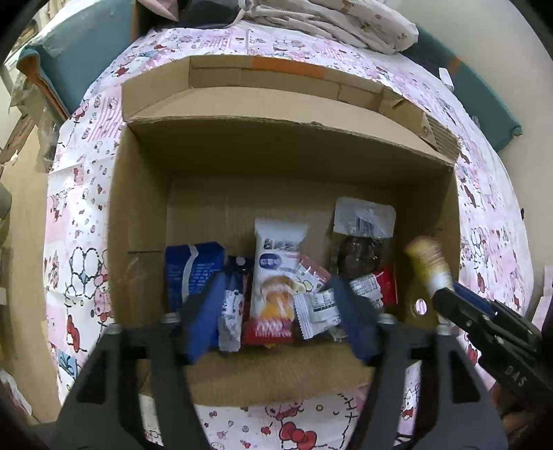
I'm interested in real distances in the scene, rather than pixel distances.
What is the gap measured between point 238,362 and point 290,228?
13.6 centimetres

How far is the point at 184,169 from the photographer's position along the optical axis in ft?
0.601

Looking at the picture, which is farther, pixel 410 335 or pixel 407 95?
pixel 407 95

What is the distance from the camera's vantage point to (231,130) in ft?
0.408

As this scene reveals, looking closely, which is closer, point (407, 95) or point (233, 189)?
point (233, 189)

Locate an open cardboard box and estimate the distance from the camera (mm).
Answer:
(276, 126), 121 mm

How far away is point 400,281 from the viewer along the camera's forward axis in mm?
226

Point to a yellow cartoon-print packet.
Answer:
(429, 262)

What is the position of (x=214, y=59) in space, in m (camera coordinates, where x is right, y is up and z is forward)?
(-0.082, 0.211, 0.208)

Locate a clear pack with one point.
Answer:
(361, 242)

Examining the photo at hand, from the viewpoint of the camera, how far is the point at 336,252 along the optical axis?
214 millimetres

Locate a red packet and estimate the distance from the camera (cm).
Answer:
[388, 285], 18.5 cm

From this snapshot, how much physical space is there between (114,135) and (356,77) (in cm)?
38.0

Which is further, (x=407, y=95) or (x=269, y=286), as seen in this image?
(x=407, y=95)

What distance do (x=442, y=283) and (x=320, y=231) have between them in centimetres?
13.5

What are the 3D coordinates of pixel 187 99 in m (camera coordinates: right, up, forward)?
(-0.075, 0.102, 0.145)

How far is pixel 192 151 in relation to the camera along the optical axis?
0.487ft

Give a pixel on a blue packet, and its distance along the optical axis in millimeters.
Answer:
[194,268], 162 millimeters

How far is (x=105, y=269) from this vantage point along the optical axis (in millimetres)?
184

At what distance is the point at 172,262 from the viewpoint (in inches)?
6.99

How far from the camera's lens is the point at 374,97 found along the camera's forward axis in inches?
10.33

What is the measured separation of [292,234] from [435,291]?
0.140 m
